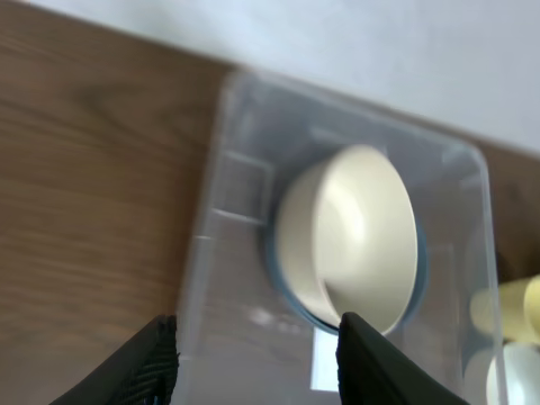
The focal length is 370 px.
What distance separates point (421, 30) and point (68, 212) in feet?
1.355

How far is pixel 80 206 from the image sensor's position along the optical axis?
1.138 feet

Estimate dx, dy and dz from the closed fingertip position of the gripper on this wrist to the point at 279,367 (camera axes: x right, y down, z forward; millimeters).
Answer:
(16, 135, 278)

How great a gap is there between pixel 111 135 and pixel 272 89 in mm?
182

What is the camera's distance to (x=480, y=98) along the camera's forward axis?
51.0cm

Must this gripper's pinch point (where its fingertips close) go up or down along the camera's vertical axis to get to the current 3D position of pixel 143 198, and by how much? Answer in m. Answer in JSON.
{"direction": "up", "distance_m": 0.038}

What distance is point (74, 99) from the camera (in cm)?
37.4

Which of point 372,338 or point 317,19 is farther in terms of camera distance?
point 317,19

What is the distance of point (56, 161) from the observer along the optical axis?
0.350m

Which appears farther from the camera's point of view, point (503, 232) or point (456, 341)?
point (503, 232)

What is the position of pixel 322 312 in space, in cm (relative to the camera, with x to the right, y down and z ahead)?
(4.3, 9.2, 31.0)

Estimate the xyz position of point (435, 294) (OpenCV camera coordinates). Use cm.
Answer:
(21.0, 11.7, 47.4)

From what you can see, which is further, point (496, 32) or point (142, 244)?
point (496, 32)

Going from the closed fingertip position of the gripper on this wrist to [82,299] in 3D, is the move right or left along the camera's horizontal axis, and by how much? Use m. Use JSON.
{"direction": "left", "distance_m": 0.166}

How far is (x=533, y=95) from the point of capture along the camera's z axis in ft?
1.627

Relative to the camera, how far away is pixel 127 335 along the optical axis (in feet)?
1.086

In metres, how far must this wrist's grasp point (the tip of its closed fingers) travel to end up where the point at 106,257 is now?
0.291

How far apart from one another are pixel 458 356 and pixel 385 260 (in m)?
0.183

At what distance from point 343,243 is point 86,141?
0.297m

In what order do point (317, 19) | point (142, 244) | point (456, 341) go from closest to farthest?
1. point (142, 244)
2. point (317, 19)
3. point (456, 341)

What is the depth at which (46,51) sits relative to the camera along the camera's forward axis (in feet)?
1.235

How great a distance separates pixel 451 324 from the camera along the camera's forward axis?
470 millimetres

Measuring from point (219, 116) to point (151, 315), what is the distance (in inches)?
9.20

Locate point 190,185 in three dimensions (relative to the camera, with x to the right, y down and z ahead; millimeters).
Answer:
(-87, -19, 394)

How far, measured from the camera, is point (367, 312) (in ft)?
1.182

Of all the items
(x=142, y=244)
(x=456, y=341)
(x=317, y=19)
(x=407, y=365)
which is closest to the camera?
(x=407, y=365)

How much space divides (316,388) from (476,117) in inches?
17.48
